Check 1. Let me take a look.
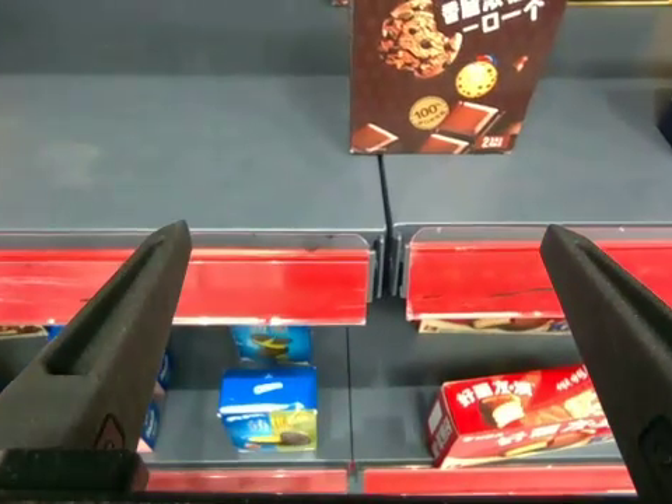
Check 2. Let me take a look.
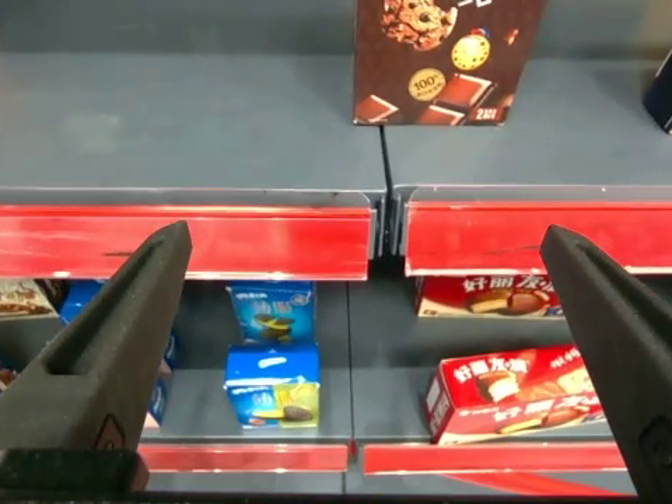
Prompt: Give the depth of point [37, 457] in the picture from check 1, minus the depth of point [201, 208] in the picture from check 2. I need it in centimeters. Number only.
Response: -16.5

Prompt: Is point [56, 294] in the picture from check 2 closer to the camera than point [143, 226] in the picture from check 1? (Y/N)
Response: N

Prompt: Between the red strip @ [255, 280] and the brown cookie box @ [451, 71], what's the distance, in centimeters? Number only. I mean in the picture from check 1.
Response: 13.2

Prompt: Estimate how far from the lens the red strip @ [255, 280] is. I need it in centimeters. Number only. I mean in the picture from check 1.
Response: 21.4

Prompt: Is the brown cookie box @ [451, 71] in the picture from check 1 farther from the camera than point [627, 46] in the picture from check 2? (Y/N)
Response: N

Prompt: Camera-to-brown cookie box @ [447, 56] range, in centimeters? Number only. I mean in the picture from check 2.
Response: 23.2

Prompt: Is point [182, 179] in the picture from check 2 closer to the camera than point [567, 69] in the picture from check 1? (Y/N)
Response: Y

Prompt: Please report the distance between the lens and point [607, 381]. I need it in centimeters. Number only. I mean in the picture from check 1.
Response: 9.4

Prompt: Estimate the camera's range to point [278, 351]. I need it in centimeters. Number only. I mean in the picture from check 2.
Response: 46.7

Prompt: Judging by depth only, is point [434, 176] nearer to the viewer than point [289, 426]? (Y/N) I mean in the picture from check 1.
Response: Y

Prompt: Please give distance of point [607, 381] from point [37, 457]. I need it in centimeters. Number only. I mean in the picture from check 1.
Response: 10.2

